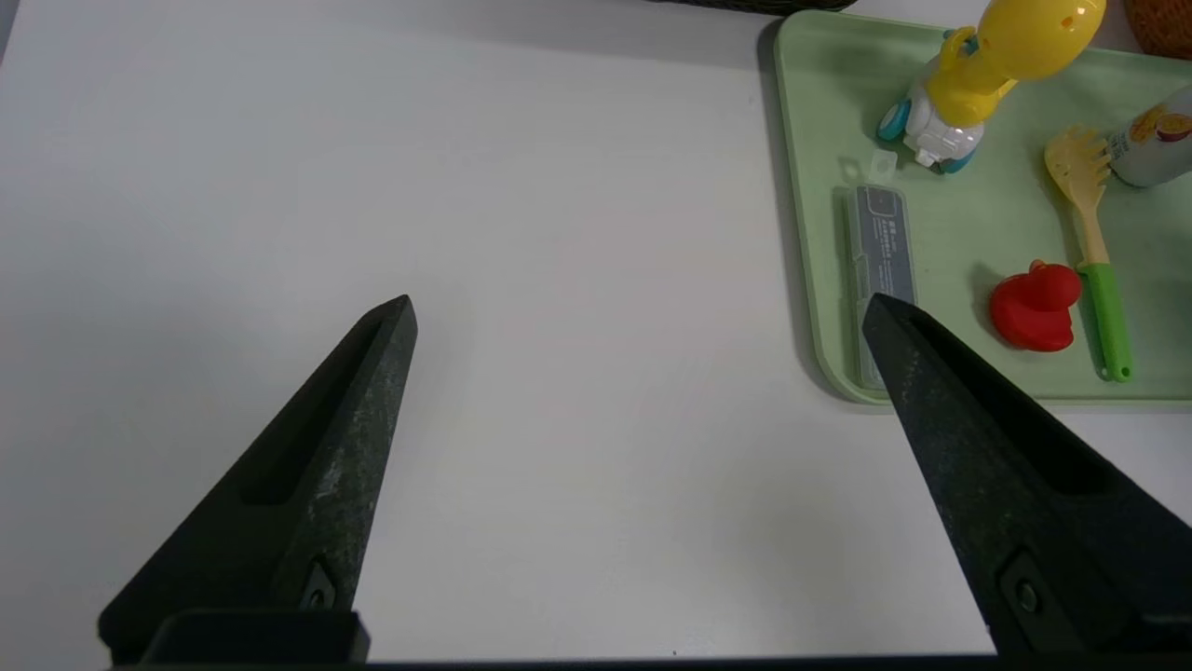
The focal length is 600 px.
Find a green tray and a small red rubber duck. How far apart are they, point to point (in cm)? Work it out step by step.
Green tray: at (991, 212), depth ≈ 39.3 cm
Small red rubber duck: at (1032, 299), depth ≈ 34.9 cm
Difference in the image plane ≈ 6.0 cm
Depth difference = 39.3 - 34.9 = 4.4 cm
Distance = √(difference in the image plane² + depth difference²) = √(6.0² + 4.4²) = 7.4 cm
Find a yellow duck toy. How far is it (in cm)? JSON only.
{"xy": [1032, 35], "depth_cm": 30.6}
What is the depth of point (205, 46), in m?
0.33
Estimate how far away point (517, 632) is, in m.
0.28
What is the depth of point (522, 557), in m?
0.28
